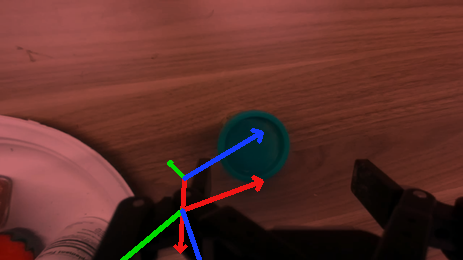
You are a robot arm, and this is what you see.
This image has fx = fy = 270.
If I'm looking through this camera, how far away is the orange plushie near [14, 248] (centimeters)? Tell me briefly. Around 19.6 cm.
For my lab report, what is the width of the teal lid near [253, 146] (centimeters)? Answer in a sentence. I'd say 5.1 cm.
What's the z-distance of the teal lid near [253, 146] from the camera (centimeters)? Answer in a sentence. The depth is 18.7 cm.
